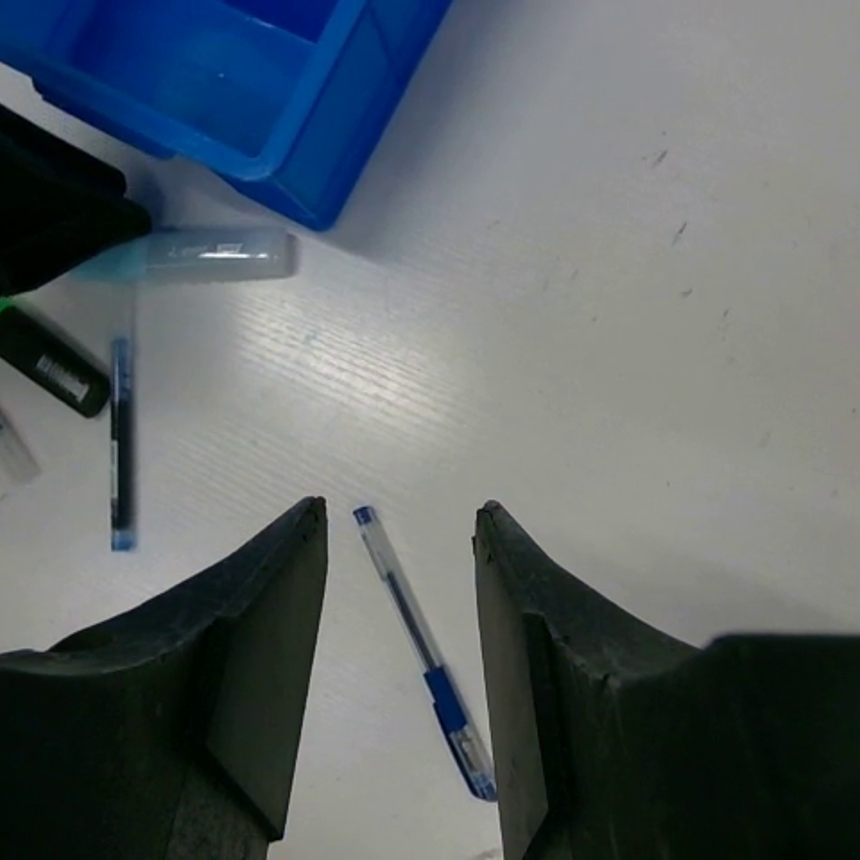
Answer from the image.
For the dark pen near <120, 439>, what's the left/right correction for the gripper? [mm] Roughly is fine. left by 158
For the green highlighter, what's the left/right correction for the gripper? [mm] Roughly is fine. left by 208
For the blue pen near <425, 651>, what's the left/right correction for the gripper? [mm] Roughly is fine. right by 5
For the bottle, what's the left/right correction for the gripper? [mm] Roughly is fine. left by 112
What forward advance puts the fingertips level with the bottle? [mm] Roughly is fine. Just the number. 222
